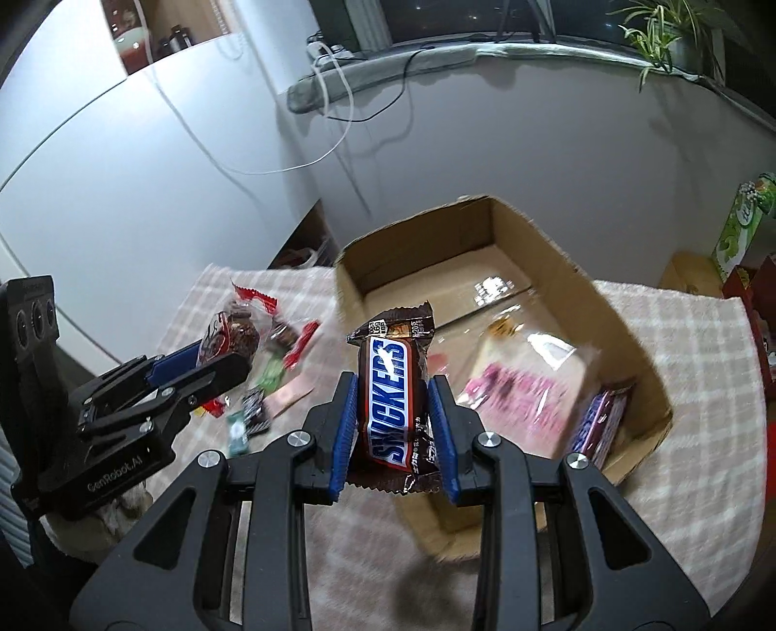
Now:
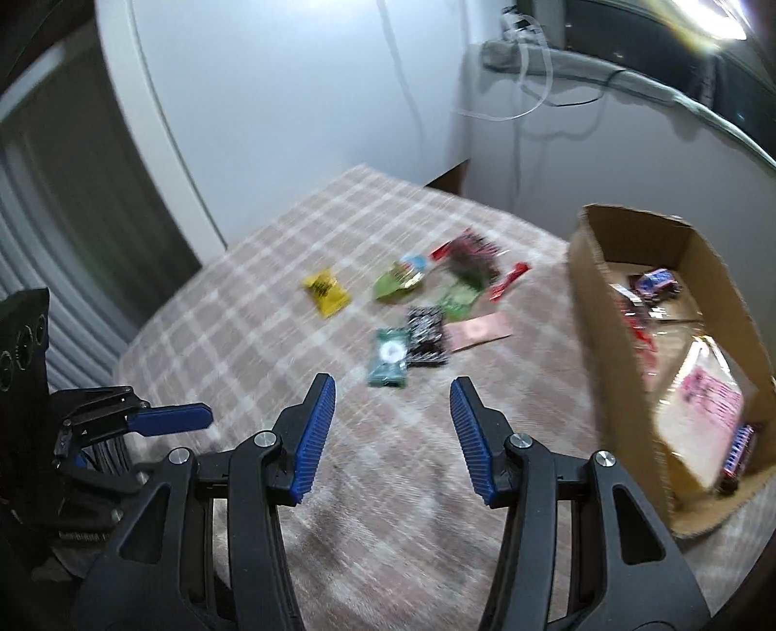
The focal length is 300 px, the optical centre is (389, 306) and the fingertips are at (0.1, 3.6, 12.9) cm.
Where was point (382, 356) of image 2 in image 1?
[232, 435]
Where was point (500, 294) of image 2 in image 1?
[295, 358]
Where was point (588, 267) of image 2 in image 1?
[349, 307]
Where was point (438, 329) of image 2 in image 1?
[258, 405]
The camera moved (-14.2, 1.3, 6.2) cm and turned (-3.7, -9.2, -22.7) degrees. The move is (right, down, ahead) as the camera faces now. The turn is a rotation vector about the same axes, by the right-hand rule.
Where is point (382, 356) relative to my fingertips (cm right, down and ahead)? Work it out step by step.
Same point in image 1: (232, 435)
Lens distortion: too large to triangulate
Depth by eye ~ 21.4 cm
Right of the camera = (x - centre x) * depth / focal length = (382 - 389) * 21.4 / 300 = -0.5 cm
Down from the camera = (y - centre y) * depth / focal length = (356 - 306) * 21.4 / 300 = 3.6 cm
Offset = (right, down, depth) - fingertips = (-0.5, 3.6, 21.4) - (0.1, 3.6, 12.9) = (-0.6, 0.0, 8.5) cm
Between the fingers? no
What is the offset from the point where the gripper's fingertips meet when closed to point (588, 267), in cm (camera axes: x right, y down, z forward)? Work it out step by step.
Same point in image 1: (349, 307)
Lens distortion: too large to triangulate
Depth by eye ~ 19.0 cm
Right of the camera ~ 15.1 cm
Down from the camera ~ -3.0 cm
Offset = (right, down, depth) - fingertips = (15.1, -3.0, 19.0) - (0.1, 3.6, 12.9) = (15.0, -6.6, 6.1) cm
Between the fingers? no
